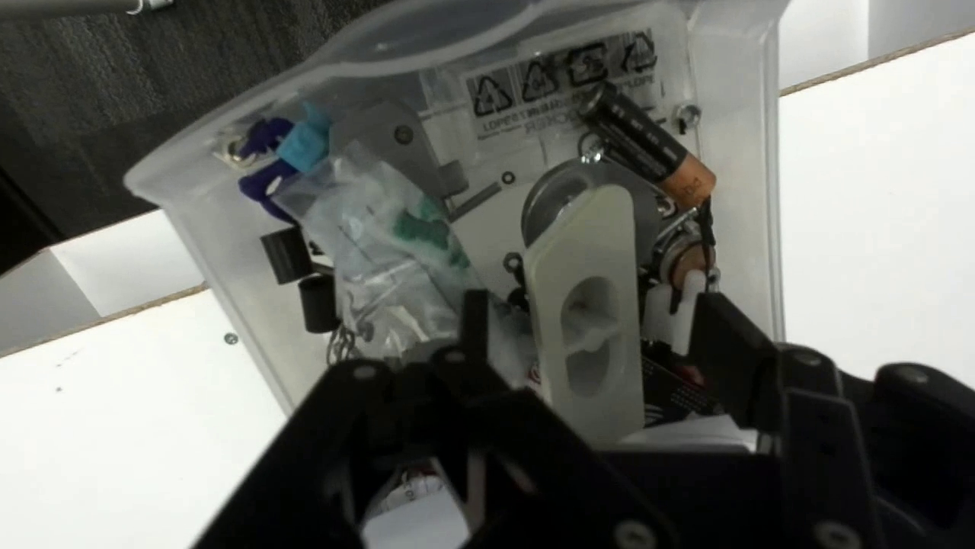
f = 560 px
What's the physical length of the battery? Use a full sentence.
At its longest, the battery measures roughly 0.050m.

